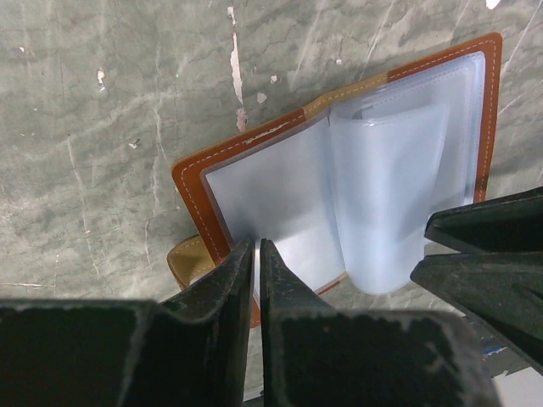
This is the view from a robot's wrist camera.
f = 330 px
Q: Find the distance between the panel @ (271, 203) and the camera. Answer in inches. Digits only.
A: 5.7
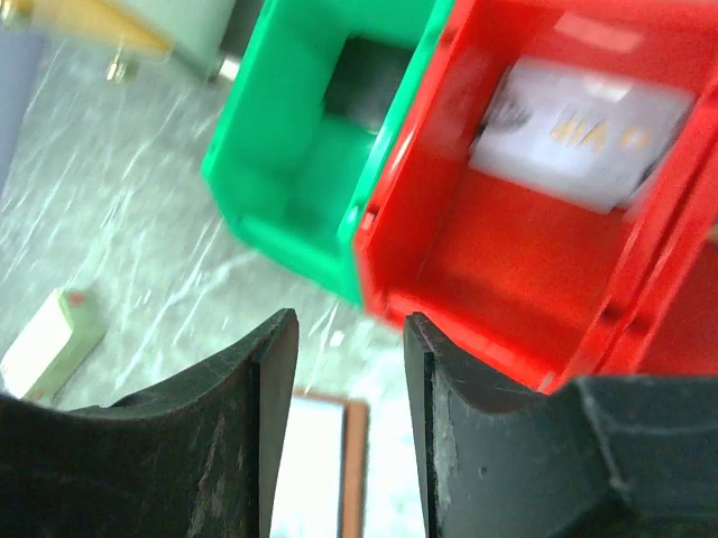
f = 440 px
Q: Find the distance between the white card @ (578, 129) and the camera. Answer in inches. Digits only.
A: 9.2
